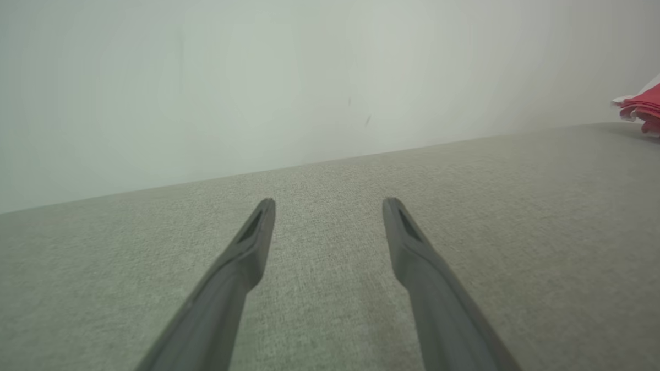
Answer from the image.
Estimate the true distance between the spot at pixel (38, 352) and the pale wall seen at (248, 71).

374 mm

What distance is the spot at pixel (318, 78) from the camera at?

424 mm

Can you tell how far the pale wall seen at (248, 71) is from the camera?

391 mm

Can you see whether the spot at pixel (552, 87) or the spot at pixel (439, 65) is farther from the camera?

the spot at pixel (552, 87)

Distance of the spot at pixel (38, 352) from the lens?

100 mm

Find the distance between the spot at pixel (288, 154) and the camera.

457 mm

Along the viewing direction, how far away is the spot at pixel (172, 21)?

342 mm

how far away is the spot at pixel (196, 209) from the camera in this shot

204 mm

